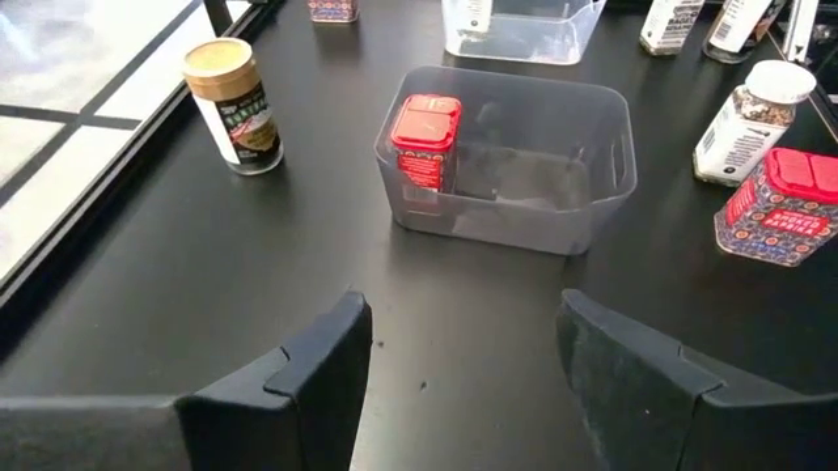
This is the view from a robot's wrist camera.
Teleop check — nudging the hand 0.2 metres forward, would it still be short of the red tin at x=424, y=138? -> Yes
